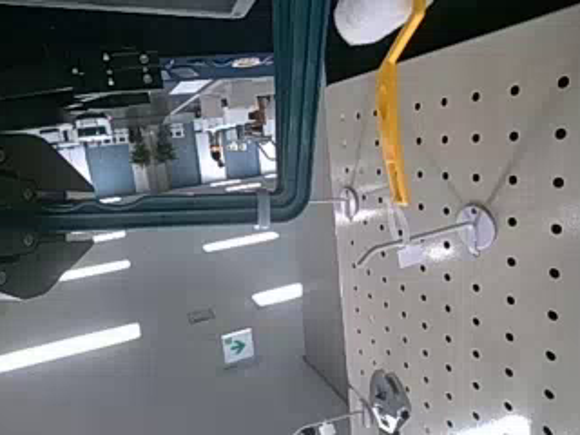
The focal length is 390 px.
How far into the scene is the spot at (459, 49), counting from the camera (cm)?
about 29.5 centimeters
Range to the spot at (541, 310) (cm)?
about 27.3 centimeters
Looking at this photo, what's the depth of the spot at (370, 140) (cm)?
about 40.7 centimeters
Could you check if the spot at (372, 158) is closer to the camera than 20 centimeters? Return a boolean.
false
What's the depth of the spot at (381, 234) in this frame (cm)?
about 41.9 centimeters
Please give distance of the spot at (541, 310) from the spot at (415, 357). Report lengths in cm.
about 15.5 centimeters
